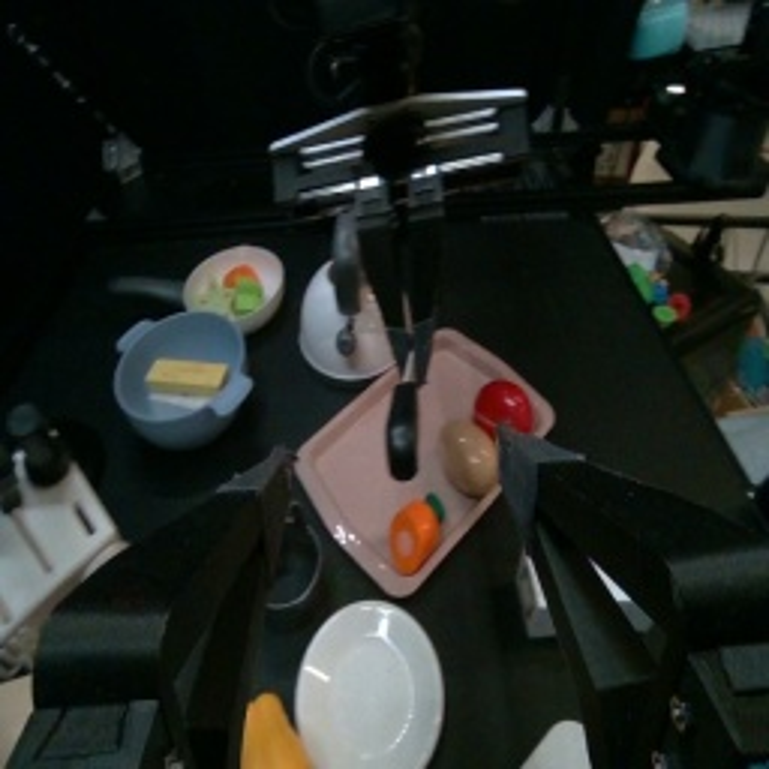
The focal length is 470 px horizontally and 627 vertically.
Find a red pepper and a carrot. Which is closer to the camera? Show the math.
Red pepper: at (509, 407), depth: about 40.2 cm
Carrot: at (419, 536), depth: about 35.0 cm
Comparison: 35.0 < 40.2
Closer to the camera: carrot
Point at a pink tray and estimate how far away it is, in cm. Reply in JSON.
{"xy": [349, 482], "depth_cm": 40.9}
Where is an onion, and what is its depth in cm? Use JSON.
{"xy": [473, 458], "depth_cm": 38.2}
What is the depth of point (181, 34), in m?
0.657
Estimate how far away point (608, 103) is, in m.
0.738
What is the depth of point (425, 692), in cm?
31.0
